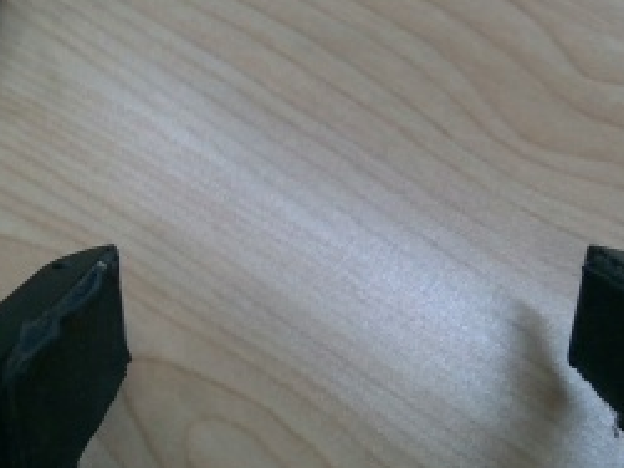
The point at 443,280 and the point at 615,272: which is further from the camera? Looks like the point at 443,280.
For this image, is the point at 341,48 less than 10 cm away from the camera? no
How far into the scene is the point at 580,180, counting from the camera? Close to 12.6 cm.
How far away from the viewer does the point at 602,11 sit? Approximately 14.4 cm.
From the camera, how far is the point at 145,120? 13.7 cm, roughly.
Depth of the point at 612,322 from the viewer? Roughly 8.1 cm.
